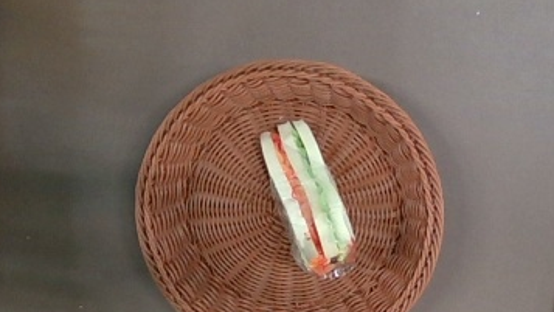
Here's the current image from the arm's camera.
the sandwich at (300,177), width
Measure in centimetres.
5.1 cm
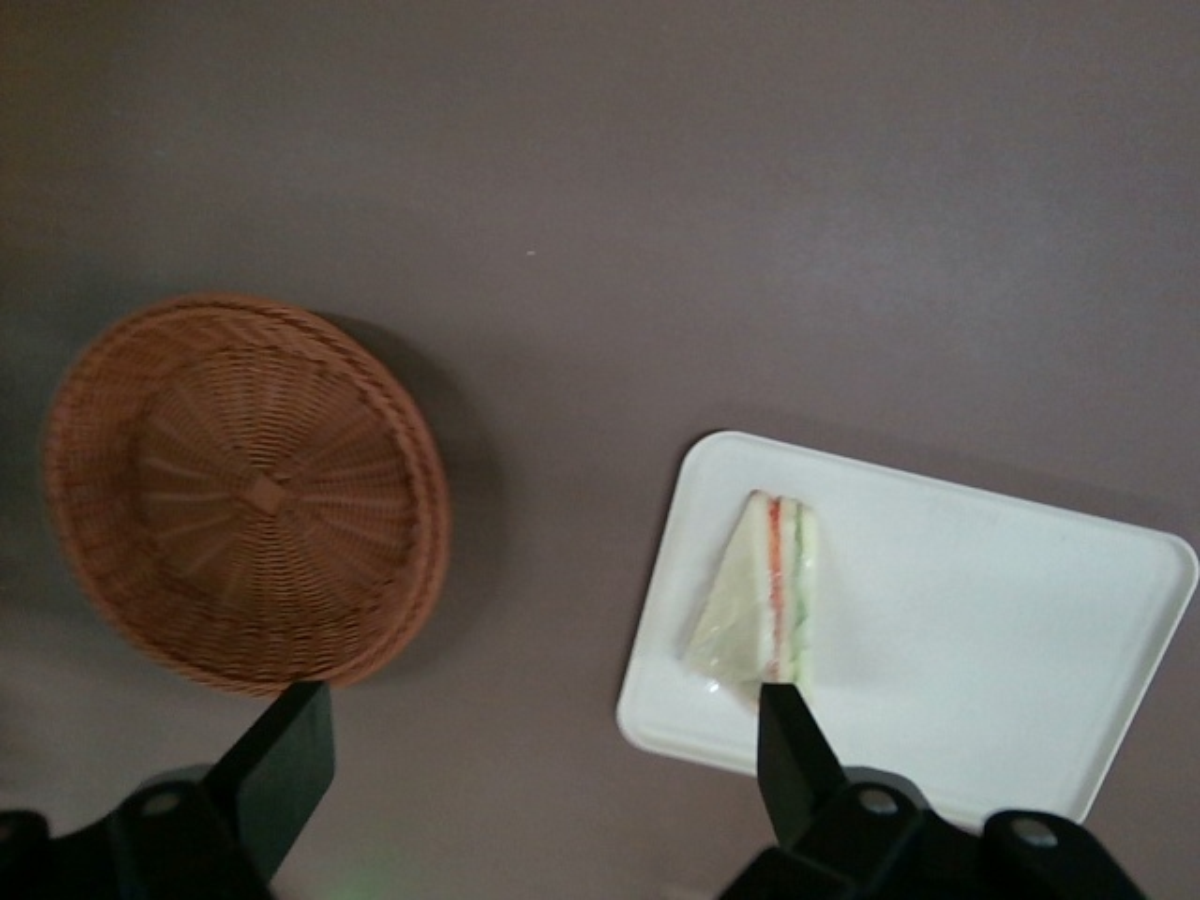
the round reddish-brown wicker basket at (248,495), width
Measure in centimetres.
28.9 cm
